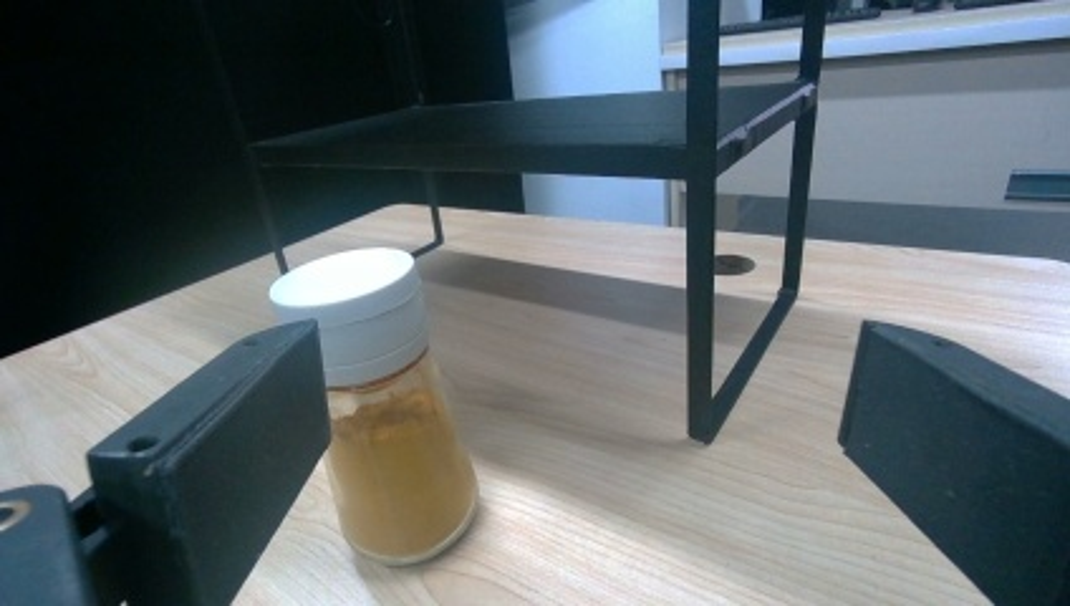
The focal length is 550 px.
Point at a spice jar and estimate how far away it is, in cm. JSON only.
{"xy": [399, 463], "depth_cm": 26.1}
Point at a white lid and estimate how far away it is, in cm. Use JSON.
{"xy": [352, 291], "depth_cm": 23.0}
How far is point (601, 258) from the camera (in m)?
0.647
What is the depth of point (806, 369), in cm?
39.5
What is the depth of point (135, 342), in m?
0.613
